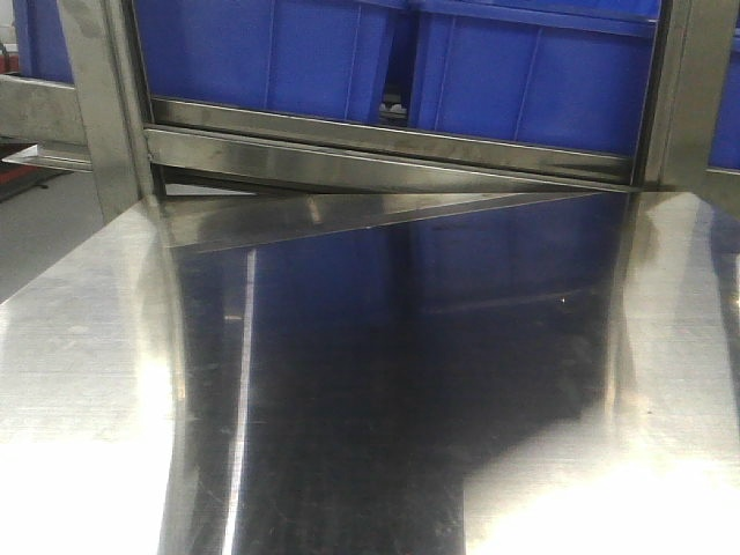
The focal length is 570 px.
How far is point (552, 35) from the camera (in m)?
0.66
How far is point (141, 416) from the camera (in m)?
0.30
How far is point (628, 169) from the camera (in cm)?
68.7
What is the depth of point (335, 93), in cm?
70.0
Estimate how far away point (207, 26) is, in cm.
68.2
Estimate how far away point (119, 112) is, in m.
0.63
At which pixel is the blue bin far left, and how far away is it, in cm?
(43, 49), 70.6 cm
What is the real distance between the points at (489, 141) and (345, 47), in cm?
20.8
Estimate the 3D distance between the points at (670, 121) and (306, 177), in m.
0.41
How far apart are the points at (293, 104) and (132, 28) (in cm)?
19.5
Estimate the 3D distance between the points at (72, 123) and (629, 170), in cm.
67.2
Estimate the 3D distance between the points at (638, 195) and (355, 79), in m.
0.36
